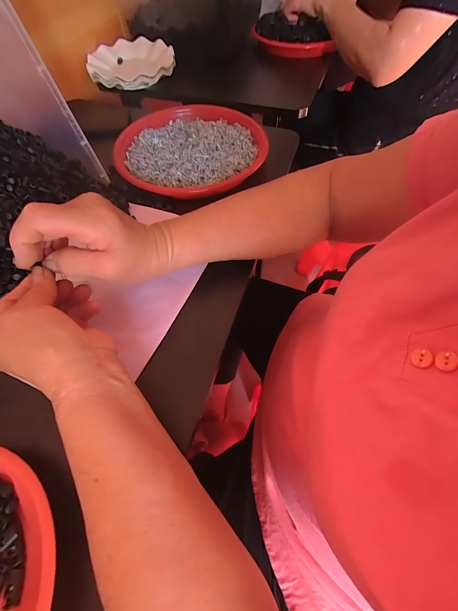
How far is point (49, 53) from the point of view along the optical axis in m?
0.524

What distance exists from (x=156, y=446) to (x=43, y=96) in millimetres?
401

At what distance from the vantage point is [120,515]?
16.4 cm

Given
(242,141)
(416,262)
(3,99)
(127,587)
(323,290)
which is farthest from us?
(323,290)

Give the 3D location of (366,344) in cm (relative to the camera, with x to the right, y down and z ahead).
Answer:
(10.3, 2.9, 20.6)

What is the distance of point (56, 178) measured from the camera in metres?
0.373

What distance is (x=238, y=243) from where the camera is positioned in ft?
1.006

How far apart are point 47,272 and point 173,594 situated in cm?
24.3

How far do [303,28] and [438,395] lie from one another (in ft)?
2.867

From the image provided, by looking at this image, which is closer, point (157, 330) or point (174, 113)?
point (157, 330)

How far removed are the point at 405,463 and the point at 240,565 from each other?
0.125m

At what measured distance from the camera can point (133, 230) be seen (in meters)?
0.238

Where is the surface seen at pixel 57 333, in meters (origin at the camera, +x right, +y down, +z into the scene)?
(-0.121, 0.020, 0.195)

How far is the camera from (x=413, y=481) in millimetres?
141

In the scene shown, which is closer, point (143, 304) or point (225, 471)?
point (143, 304)

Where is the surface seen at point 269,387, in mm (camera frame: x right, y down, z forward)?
(59, 119, 399)

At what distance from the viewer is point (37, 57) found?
11.28 inches

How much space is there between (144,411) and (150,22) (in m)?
0.893

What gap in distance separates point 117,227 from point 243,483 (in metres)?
0.381

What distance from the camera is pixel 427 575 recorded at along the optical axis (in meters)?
0.121

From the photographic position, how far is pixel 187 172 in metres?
0.419

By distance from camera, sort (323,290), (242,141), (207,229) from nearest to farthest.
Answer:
(207,229), (242,141), (323,290)
